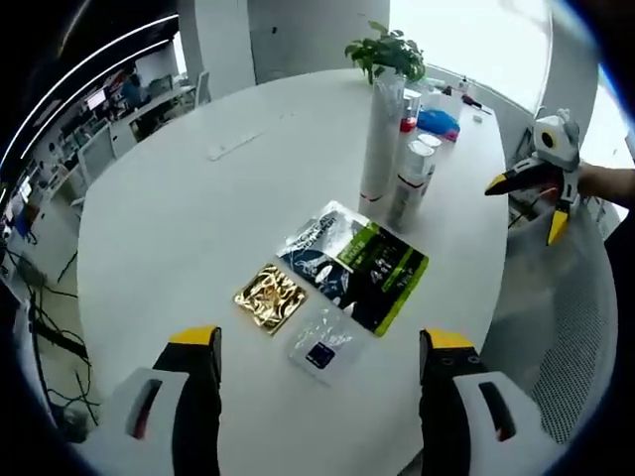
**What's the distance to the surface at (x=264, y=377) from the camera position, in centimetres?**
Around 17.1 cm

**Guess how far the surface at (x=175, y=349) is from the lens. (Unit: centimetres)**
Around 7.0 cm

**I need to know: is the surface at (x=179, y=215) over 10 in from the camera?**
Yes

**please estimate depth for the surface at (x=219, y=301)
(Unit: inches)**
Around 8.6 in

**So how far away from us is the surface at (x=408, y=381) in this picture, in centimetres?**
Around 16.5 cm

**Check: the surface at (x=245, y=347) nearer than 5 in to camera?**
No

